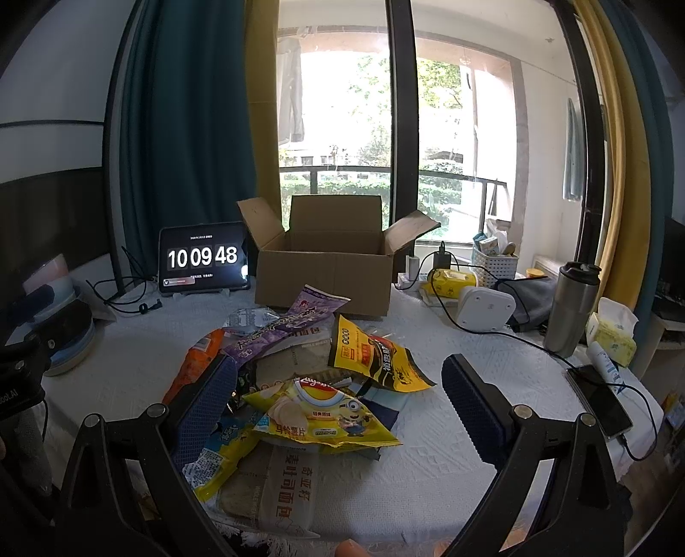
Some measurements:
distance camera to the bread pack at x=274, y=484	7.0 inches
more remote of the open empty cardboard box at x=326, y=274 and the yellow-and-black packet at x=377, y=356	The open empty cardboard box
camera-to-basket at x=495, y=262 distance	21.5 inches
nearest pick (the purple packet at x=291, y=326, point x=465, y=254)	The purple packet at x=291, y=326
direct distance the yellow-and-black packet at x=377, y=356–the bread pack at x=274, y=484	8.0 inches
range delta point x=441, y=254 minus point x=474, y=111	-47.2 inches
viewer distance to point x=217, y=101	19.9 inches
